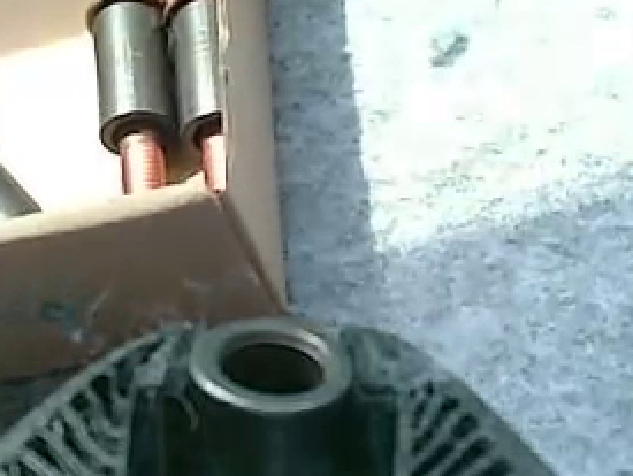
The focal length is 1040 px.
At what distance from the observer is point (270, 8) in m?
0.261

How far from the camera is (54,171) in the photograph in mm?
247

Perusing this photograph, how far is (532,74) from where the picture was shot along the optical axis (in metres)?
0.232

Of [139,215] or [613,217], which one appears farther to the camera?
[613,217]

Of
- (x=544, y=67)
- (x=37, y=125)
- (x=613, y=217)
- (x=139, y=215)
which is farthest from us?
(x=37, y=125)

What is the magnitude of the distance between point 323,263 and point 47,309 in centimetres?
5.7

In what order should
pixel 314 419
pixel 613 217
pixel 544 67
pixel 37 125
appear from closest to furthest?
1. pixel 314 419
2. pixel 613 217
3. pixel 544 67
4. pixel 37 125

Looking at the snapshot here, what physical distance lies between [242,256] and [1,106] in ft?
0.347

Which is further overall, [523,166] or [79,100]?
[79,100]

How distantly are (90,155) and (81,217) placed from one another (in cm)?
7.6

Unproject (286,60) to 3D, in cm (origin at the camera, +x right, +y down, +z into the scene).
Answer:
(-0.7, -4.3, 25.0)

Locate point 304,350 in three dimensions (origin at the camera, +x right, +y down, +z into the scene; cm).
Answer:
(-0.1, 1.3, 12.1)

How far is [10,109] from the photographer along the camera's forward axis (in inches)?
10.26

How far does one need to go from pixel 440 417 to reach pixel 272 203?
4.51 inches

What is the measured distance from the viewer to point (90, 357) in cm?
21.6

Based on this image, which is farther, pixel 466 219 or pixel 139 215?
pixel 466 219

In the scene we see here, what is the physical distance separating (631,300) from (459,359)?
1.38 inches

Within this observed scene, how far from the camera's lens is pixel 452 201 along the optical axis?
0.220 metres

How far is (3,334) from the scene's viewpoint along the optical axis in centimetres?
20.4

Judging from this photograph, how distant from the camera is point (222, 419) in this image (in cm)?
11.1

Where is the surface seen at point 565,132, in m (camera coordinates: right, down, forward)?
(0.054, -0.023, 0.223)

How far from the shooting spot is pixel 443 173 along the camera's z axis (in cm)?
22.4
